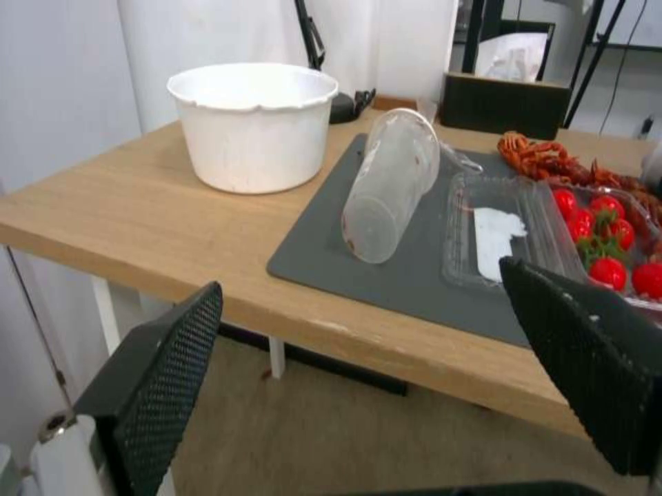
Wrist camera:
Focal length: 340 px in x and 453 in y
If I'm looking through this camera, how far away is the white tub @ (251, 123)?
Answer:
It's roughly 37.6 cm from the lens.
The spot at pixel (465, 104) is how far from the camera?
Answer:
Roughly 67.6 cm.
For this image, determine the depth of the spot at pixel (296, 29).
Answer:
Close to 83.0 cm.
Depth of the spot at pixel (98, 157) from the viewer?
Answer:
It's roughly 50.0 cm from the lens.
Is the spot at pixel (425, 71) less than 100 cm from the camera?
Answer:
yes
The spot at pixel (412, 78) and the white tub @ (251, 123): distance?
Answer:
approx 50.4 cm
